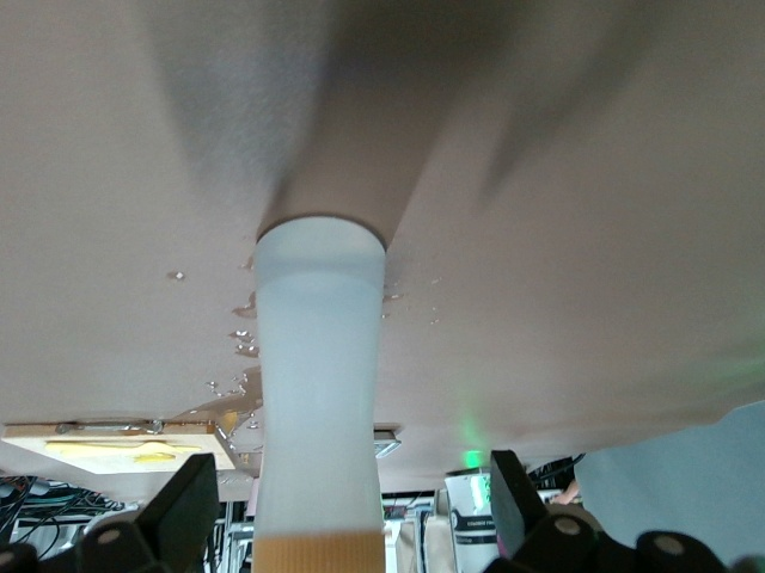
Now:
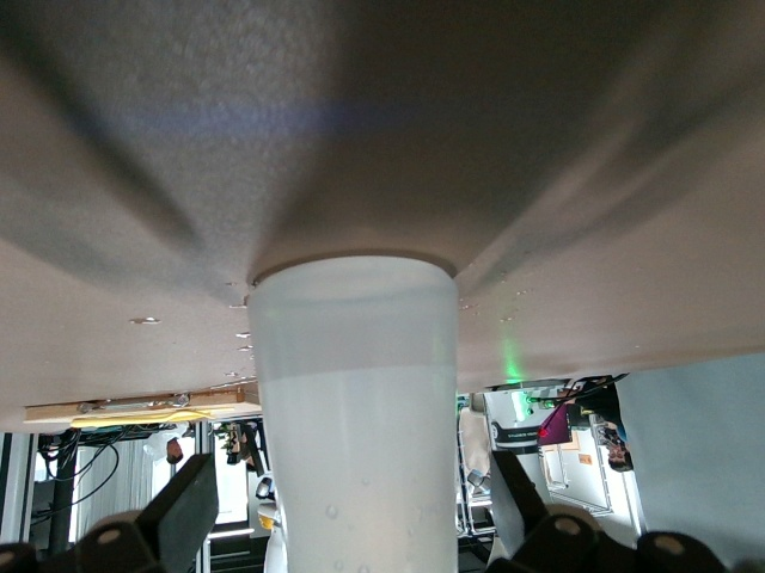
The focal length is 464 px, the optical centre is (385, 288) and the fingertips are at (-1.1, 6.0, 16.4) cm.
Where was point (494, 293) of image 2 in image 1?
[432, 289]
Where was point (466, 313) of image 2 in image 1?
[412, 321]
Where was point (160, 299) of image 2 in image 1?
[196, 247]
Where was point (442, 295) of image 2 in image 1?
[374, 266]
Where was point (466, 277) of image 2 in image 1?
[400, 257]
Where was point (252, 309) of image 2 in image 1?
[255, 266]
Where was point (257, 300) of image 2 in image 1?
[258, 255]
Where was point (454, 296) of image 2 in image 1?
[382, 269]
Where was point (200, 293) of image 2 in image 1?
[222, 244]
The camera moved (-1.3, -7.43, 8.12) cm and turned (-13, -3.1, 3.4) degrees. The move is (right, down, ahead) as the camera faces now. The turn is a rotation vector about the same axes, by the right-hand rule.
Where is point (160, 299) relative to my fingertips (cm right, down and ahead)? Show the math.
Match in image 1: (196, 247)
Lens distortion: small
Corrected for the turn = (196, 247) rotated by (13, 3.1, -3.4) degrees = (212, 150)
Parallax in y = 150 - 299 = -149 px
Pixels from centre = 150 - 288 = -138 px
Depth = (focal length * move down - pixels from centre * move ahead) / parallax = (464 * (-7.43) - (-138) * 8.12) / (-149) = (-3447.52 - (-1120.56)) / (-149) = -2326.96 / (-149) = 15.6 cm
Right of the camera = (x - centre x) * depth / focal length = (160 - 385) * 15.6 / 464 = -7.6 cm
Down from the camera = (y - centre y) * depth / focal length = (299 - 288) * 15.6 / 464 = 0.4 cm
From the fingertips = (right, down, depth) - fingertips = (-7.6, 0.4, 15.6) - (-1.1, 6.0, 16.4) = (-6.5, -5.6, -0.8) cm
Between the fingers? no
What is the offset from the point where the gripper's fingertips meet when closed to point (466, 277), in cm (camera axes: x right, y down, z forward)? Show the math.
Match in image 1: (400, 257)
Lens distortion: small
Corrected for the turn = (400, 257) rotated by (13, 3.1, -3.4) degrees = (421, 146)
Parallax in y = 146 - 277 = -131 px
Pixels from centre = 146 - 288 = -142 px
Depth = (focal length * move down - pixels from centre * move ahead) / parallax = (464 * (-7.43) - (-142) * 8.12) / (-131) = (-3447.52 - (-1153.04)) / (-131) = -2294.48 / (-131) = 17.5 cm
Right of the camera = (x - centre x) * depth / focal length = (466 - 385) * 17.5 / 464 = 3.1 cm
Down from the camera = (y - centre y) * depth / focal length = (277 - 288) * 17.5 / 464 = -0.4 cm
From the fingertips = (right, down, depth) - fingertips = (3.1, -0.4, 17.5) - (-1.1, 6.0, 16.4) = (4.2, -6.4, 1.1) cm
Between the fingers? no
